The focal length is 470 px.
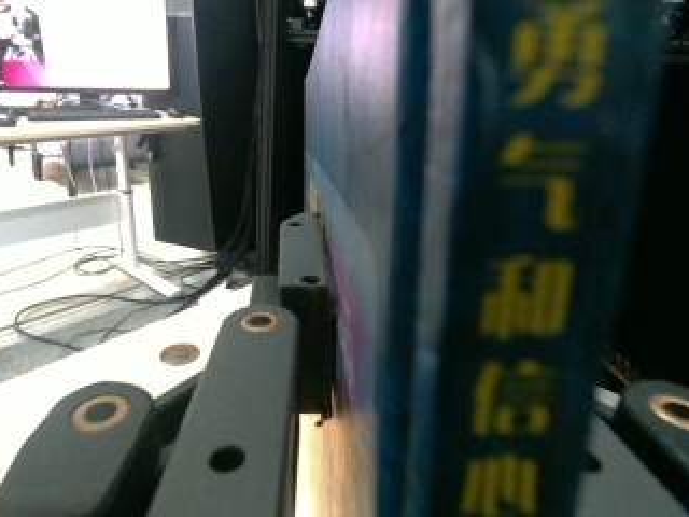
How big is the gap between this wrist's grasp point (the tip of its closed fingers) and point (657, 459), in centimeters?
7.0

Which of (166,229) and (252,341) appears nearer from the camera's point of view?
(252,341)

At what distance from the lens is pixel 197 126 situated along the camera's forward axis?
174.8 centimetres

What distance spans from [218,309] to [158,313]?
129.6 centimetres

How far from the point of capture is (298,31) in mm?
1455

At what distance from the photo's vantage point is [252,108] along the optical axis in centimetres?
166.9

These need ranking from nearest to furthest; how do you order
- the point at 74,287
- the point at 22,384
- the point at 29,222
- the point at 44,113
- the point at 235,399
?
the point at 235,399, the point at 22,384, the point at 44,113, the point at 29,222, the point at 74,287

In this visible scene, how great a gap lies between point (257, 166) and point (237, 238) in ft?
1.24

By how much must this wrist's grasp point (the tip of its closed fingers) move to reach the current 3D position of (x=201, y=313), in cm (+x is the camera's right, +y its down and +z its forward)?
(-20.4, 8.4, 55.1)

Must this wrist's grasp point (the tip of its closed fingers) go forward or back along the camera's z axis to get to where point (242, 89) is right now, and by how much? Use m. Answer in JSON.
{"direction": "forward", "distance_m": 1.519}

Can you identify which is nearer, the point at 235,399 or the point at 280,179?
the point at 235,399

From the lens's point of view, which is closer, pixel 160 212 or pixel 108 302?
pixel 108 302

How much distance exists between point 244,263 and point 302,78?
845 millimetres

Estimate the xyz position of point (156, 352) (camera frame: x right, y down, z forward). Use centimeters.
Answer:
(-23.3, 11.6, 56.2)

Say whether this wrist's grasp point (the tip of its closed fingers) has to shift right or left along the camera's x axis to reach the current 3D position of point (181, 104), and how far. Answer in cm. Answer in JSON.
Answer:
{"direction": "left", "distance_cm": 65.9}

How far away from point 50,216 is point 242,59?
1002 mm

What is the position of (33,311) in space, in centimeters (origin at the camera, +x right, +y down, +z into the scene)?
(-123.8, 21.0, 176.6)

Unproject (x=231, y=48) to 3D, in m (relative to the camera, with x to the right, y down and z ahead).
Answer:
(-0.382, -0.707, 1.545)

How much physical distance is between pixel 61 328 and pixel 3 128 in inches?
29.18

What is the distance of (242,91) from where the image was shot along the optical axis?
1.63 m

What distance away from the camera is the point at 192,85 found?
1.80 metres

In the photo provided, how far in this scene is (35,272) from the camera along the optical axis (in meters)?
2.06

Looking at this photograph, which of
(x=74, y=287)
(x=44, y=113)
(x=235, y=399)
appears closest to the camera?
(x=235, y=399)

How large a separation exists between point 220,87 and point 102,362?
1.31 metres

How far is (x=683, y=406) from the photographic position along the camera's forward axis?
0.07m

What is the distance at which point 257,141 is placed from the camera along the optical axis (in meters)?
1.68

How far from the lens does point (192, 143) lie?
6.031 feet
